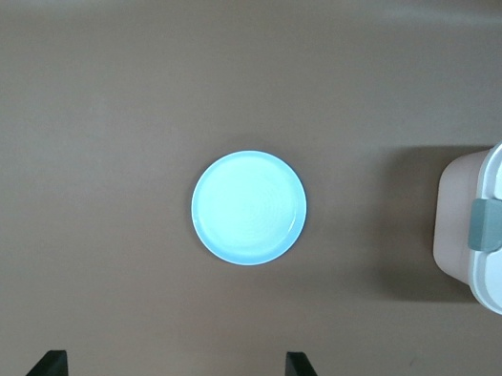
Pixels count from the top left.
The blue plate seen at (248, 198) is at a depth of 61.1 cm.
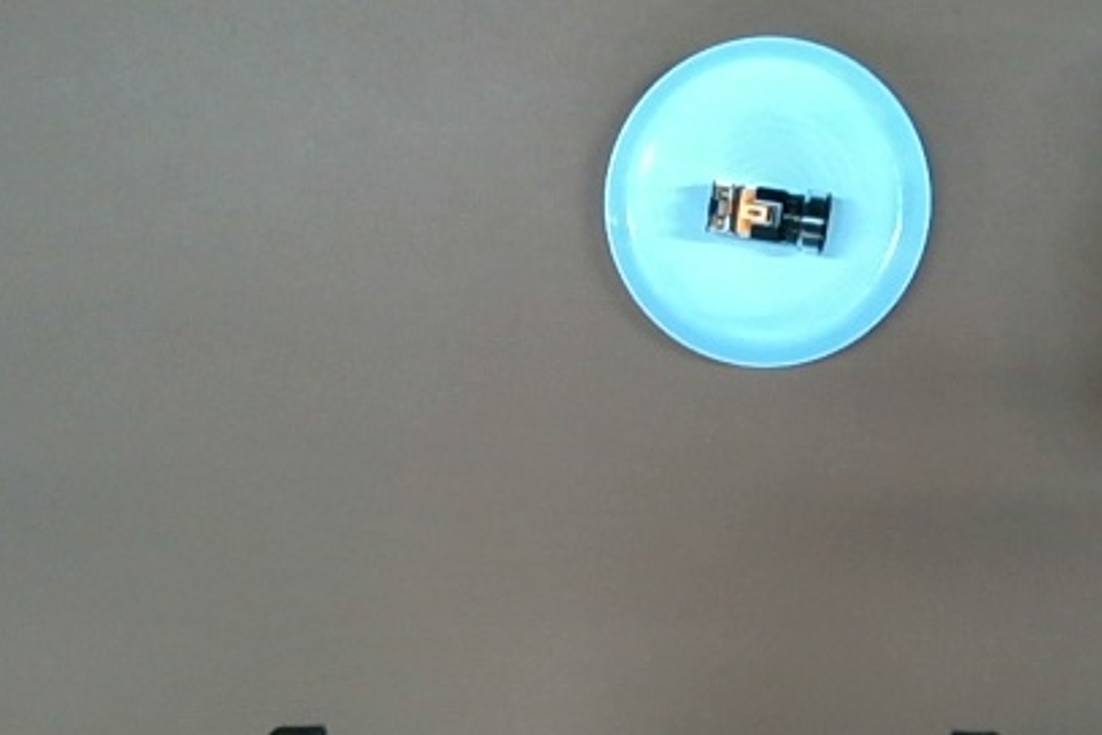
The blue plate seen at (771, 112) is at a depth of 59.9 cm.
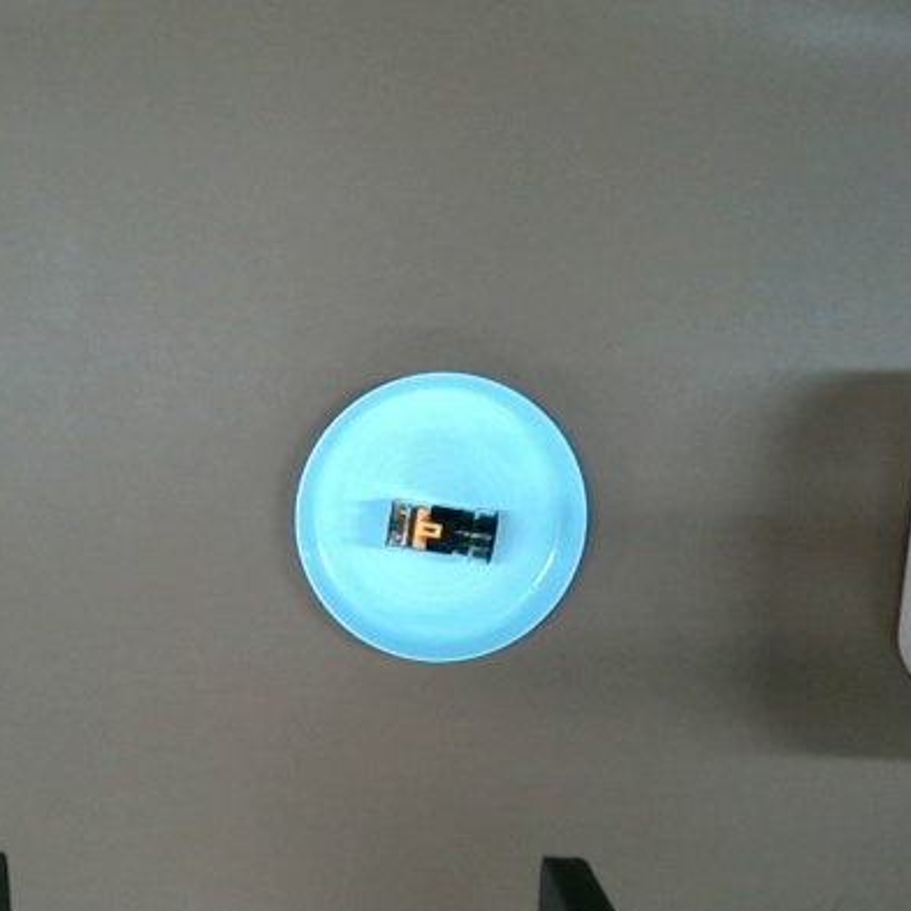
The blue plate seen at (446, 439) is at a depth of 58.0 cm.
